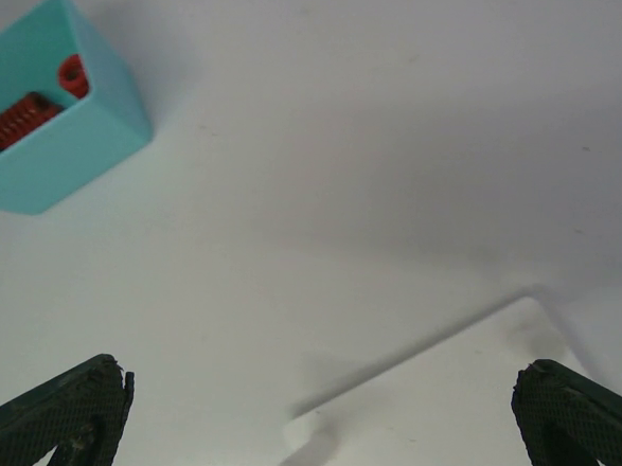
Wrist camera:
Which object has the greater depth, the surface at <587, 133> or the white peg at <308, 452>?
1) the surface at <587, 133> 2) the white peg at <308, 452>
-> 1
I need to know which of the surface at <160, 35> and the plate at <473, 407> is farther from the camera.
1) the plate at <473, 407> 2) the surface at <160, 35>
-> 2
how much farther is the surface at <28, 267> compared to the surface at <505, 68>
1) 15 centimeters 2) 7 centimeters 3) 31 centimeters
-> 2
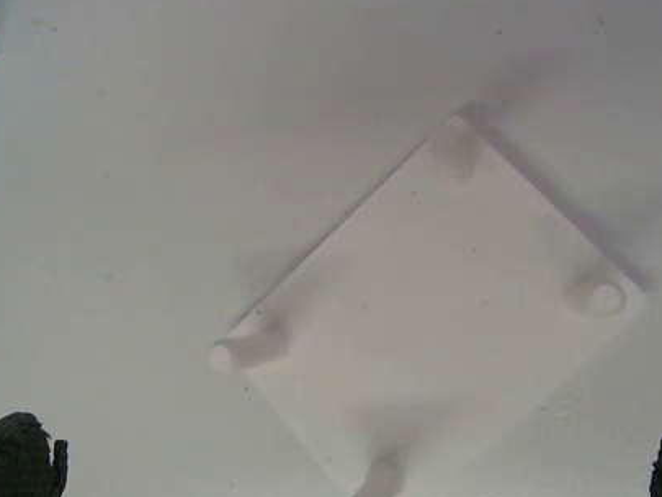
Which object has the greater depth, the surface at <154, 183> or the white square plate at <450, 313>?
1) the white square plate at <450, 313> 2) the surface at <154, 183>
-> 2
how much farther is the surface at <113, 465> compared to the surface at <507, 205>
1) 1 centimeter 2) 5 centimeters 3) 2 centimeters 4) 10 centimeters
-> 2
